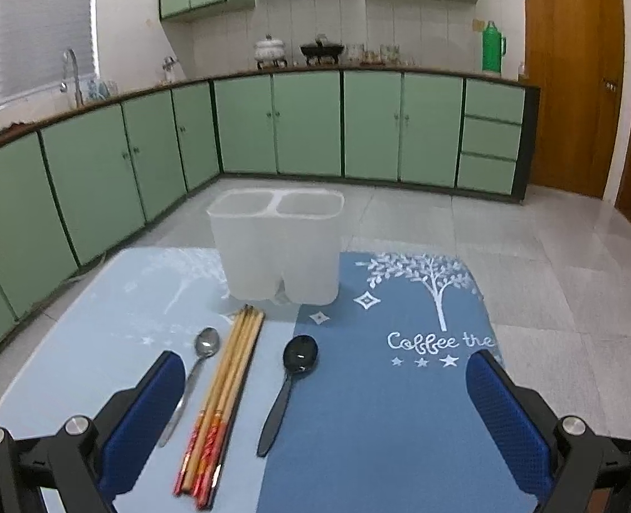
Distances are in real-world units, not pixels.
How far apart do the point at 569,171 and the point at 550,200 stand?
45.2 centimetres

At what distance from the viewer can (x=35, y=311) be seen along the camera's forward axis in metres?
1.180

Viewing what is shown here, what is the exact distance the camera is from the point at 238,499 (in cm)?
21.4

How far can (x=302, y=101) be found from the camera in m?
2.031

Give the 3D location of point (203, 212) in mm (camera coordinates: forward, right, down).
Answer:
(1975, -677, -267)

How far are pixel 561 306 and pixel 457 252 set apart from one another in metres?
0.540

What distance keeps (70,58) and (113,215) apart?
41.64 inches

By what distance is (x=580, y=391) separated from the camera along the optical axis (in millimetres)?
762

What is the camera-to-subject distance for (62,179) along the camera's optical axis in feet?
3.951

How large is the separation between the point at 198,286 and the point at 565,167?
9.186ft

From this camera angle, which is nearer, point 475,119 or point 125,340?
point 125,340

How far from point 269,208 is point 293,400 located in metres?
0.204

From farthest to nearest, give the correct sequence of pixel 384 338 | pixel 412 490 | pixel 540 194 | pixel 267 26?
pixel 267 26 > pixel 540 194 > pixel 384 338 > pixel 412 490

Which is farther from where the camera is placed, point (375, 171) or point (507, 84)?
point (375, 171)

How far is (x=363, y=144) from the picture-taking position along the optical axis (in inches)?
81.33

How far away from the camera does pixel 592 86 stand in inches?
66.43

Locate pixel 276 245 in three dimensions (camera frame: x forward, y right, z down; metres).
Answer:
(0.383, -0.044, -0.013)

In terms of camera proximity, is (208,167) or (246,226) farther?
(208,167)

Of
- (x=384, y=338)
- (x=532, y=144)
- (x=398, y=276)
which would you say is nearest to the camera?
(x=384, y=338)

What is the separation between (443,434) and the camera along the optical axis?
255 millimetres

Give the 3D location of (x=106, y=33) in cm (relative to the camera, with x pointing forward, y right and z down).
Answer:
(164.0, -145.4, -153.7)

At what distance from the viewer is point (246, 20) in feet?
7.507

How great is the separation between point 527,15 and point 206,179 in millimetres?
2666
